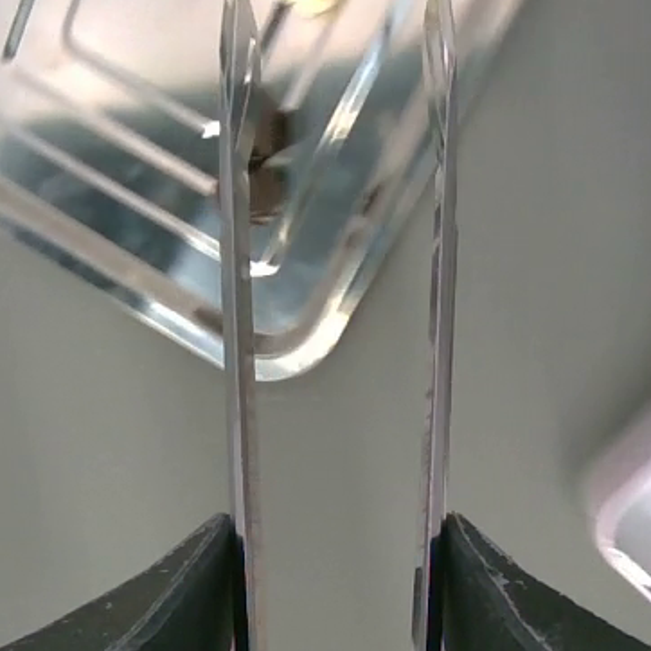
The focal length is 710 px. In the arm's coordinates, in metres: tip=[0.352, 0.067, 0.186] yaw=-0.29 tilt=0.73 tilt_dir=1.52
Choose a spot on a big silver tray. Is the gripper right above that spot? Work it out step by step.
Big silver tray: pixel (51, 112)
Where the gripper would land: (420, 415)
Gap right in the picture ≈ -0.170 m
Gap up in the picture ≈ 0.133 m
Picture right, in the arm's axes = (cos(yaw), sin(yaw)) = (cos(-0.29), sin(-0.29)) = (0.958, -0.286)
Picture up, in the arm's axes = (-sin(yaw), cos(yaw)) = (0.286, 0.958)
Move = gap right × picture right + gap up × picture up = -0.170 × (0.958, -0.286) + 0.133 × (0.286, 0.958) = (-0.125, 0.176) m
Target = tip + move = (0.352, 0.067) + (-0.125, 0.176) = (0.227, 0.243) m
Length of the move = √((-0.125)² + 0.176²) = 0.216 m
Lined up (within 0.02 m)? 0.216 ≥ 0.02, so no
